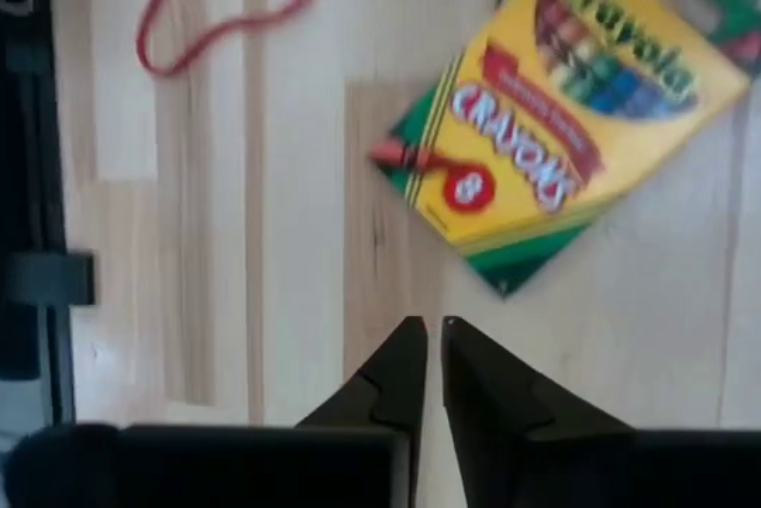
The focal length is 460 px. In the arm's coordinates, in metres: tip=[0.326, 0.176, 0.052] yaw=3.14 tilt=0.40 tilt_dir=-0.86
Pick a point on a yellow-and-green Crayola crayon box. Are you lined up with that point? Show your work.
Yellow-and-green Crayola crayon box: pixel (588, 79)
Where the gripper would land: (464, 296)
Gap right in the image ≈ 0.040 m
Gap up in the image ≈ 0.072 m
Image right, in the arm's axes = (cos(yaw), sin(yaw)) = (cos(3.14), sin(3.14)) = (-1.000, 0.002)
Image up, in the arm's axes = (-sin(yaw), cos(yaw)) = (-0.002, -1.000)
Move = gap right × image right + gap up × image up = 0.040 × (-1.000, 0.002) + 0.072 × (-0.002, -1.000) = (-0.040, -0.072) m
New position = tip + move = (0.326, 0.176) + (-0.040, -0.072) = (0.286, 0.104) m
Distance to move = √((-0.040)² + (-0.072)²) = 0.082 m
Lined up (within 0.02 m)? 0.082 ≥ 0.02, so no
